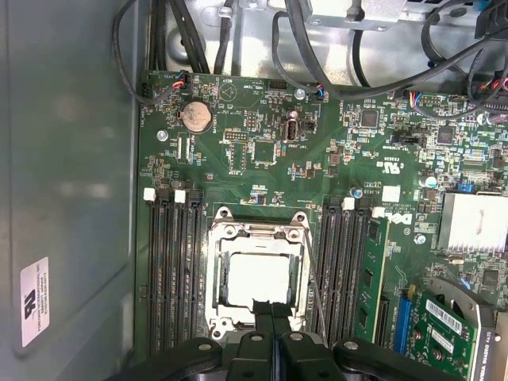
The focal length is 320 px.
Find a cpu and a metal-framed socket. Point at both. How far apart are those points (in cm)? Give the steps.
Cpu: at (255, 279), depth: about 23.0 cm
Metal-framed socket: at (218, 239), depth: about 23.1 cm
Difference across the image: about 4.0 cm
Depth difference = 23.1 - 23.0 = 0.1 cm
Total distance = sqrt(difference across the image^2 + depth difference^2) = sqrt(4.0^2 + 0.1^2) = 4.0 cm
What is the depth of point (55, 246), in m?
0.132
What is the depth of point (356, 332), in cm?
23.8
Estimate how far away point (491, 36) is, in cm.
17.4
